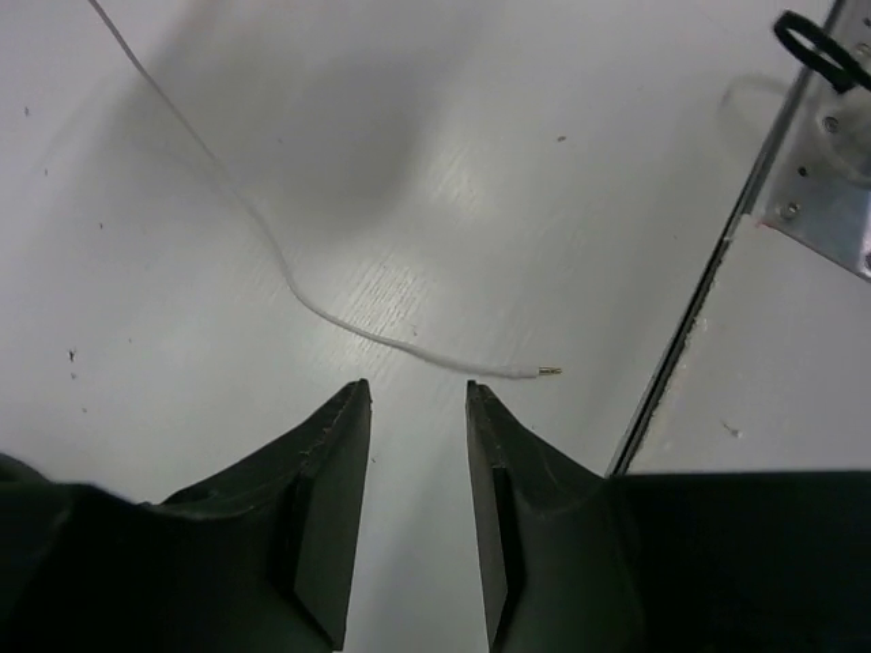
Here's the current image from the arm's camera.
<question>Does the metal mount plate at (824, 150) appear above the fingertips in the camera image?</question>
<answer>Yes.</answer>
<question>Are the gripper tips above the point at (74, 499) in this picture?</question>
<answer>Yes.</answer>
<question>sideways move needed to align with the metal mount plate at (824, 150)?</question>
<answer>The lateral offset of the metal mount plate at (824, 150) from the gripper fingertips is 24.0 centimetres right.</answer>
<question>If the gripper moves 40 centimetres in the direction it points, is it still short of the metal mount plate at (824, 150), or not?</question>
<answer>no</answer>
